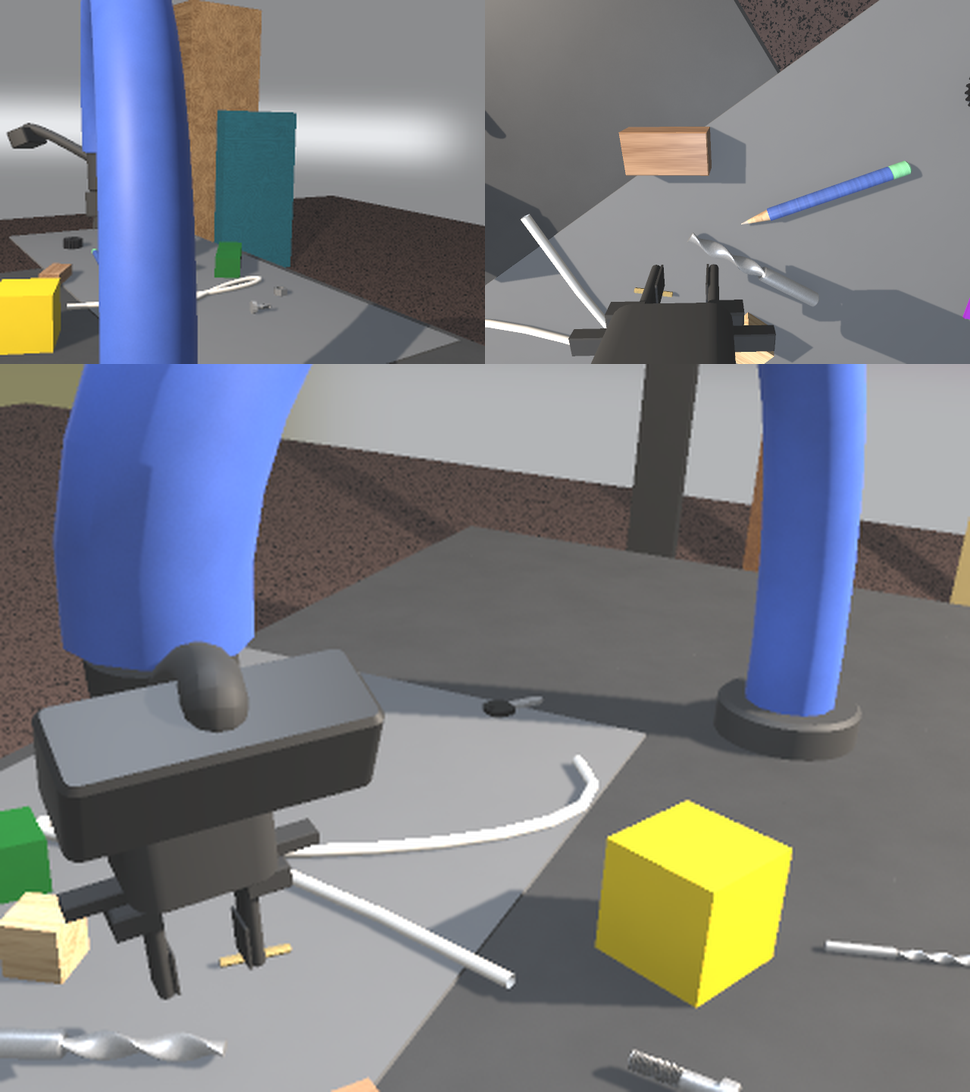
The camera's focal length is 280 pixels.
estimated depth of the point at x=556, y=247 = 21.4 cm
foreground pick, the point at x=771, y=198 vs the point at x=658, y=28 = the point at x=658, y=28
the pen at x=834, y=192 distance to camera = 17.5 cm
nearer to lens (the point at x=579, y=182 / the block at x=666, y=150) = the block at x=666, y=150
